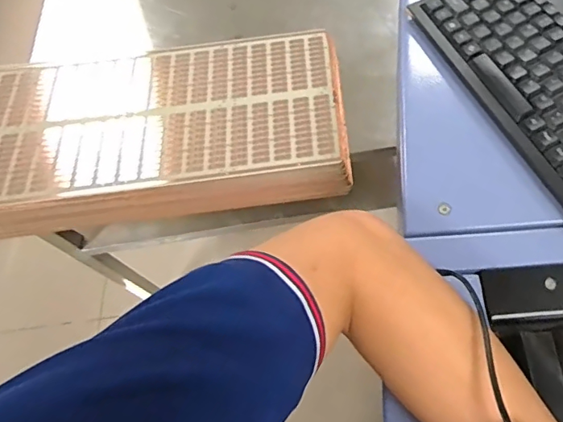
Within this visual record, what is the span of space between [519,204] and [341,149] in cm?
34.4

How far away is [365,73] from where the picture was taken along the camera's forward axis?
81.5 centimetres

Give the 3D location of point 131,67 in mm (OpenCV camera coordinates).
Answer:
(-233, -234, 800)

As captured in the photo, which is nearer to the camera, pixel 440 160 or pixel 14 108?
pixel 440 160

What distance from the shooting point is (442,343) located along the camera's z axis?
288mm

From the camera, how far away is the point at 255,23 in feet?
3.016

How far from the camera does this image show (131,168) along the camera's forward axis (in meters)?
0.716

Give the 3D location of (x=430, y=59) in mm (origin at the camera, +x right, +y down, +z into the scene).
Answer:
(139, -141, 421)

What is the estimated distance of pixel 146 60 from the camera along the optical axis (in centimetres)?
79.8

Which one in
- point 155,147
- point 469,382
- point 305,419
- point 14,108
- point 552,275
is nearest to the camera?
point 469,382

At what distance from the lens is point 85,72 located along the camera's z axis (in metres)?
0.808

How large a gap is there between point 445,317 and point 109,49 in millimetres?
1091

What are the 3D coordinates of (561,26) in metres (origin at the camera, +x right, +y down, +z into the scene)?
(0.262, -0.172, 0.401)

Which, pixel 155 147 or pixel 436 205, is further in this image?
pixel 155 147

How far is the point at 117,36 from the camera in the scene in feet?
3.833

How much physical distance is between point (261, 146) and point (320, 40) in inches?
8.29

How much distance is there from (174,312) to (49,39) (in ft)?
3.343

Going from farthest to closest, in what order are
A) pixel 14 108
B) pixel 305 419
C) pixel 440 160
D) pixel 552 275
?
1. pixel 305 419
2. pixel 14 108
3. pixel 440 160
4. pixel 552 275

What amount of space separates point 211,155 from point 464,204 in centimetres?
41.3

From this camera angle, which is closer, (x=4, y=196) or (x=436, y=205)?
(x=436, y=205)

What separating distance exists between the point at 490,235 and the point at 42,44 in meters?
1.006

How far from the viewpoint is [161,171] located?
2.350 ft

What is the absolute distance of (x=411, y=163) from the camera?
1.326 feet
